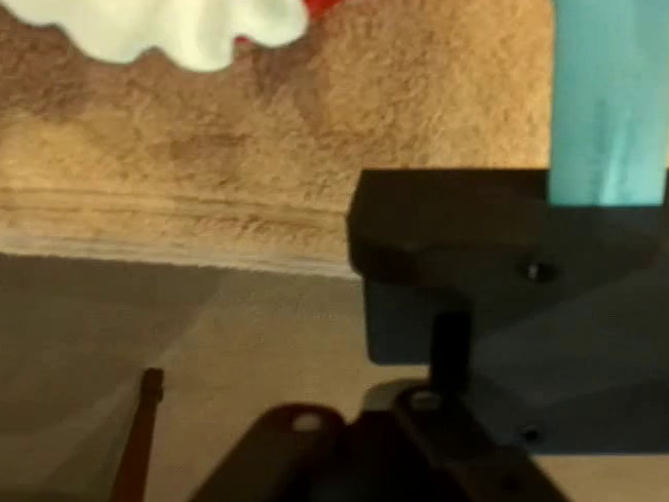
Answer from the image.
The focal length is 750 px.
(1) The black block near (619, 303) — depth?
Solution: ~12.6 cm.
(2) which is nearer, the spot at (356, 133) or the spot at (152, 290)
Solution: The spot at (356, 133).
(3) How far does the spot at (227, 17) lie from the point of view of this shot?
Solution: ~17.6 cm.
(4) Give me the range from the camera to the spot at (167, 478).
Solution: ~132.0 cm.
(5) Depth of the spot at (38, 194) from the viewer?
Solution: ~27.6 cm.
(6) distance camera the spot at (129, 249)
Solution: ~29.0 cm.
